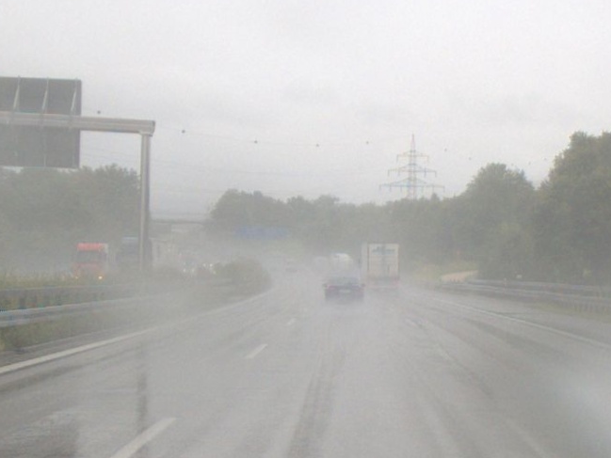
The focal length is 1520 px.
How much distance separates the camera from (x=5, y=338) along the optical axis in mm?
29275

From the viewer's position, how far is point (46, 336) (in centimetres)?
3267

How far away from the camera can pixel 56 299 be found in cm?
3810

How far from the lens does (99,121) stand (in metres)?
67.1

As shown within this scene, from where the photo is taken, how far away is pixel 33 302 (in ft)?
114
